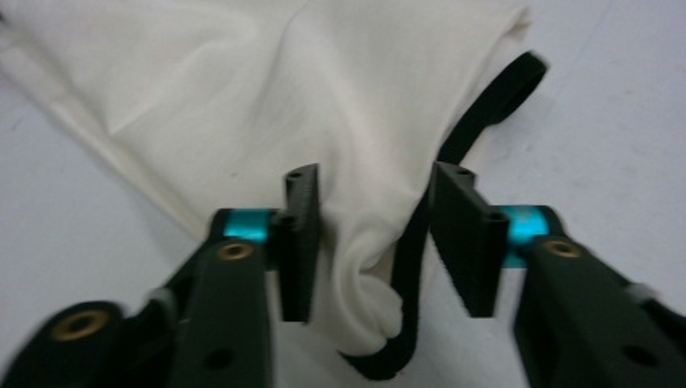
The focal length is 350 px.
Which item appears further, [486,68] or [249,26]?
[249,26]

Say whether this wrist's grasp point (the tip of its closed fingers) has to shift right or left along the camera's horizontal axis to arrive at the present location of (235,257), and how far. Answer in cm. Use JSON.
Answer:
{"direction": "left", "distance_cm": 2.9}

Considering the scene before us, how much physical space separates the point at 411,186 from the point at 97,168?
14.1 cm

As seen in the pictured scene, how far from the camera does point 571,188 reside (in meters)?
0.132

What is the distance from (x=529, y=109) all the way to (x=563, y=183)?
0.039m

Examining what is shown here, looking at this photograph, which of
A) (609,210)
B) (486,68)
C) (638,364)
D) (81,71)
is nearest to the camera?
(638,364)

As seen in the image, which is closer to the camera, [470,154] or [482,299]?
[482,299]

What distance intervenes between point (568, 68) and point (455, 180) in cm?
12.2

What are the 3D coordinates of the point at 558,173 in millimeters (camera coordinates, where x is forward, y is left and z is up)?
(136, -84, 8)

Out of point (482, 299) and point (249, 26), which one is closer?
point (482, 299)

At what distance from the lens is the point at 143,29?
7.20 inches

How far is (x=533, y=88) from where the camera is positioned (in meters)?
0.149

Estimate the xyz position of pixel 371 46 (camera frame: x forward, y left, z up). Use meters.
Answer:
(0.161, -0.013, 0.068)

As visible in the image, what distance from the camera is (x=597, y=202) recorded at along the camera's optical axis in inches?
5.04

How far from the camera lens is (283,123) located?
147mm

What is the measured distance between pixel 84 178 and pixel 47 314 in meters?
0.061

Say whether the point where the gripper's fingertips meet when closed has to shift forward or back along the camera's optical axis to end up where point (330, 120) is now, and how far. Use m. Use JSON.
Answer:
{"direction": "forward", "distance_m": 0.025}

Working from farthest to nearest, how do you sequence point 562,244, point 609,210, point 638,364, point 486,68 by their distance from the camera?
1. point 486,68
2. point 609,210
3. point 562,244
4. point 638,364

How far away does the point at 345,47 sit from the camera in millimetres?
164

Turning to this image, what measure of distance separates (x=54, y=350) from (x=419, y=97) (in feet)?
0.422

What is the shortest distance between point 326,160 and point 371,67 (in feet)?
0.182

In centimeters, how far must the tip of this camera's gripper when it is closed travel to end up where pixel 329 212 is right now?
1.3

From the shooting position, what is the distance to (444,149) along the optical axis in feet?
0.421

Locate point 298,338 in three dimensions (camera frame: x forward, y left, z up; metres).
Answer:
(0.105, 0.013, -0.043)

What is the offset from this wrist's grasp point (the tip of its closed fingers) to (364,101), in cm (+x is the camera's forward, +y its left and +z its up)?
(3.4, -0.1, 4.5)

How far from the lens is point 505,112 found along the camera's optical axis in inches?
5.96

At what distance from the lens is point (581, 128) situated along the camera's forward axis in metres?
0.146
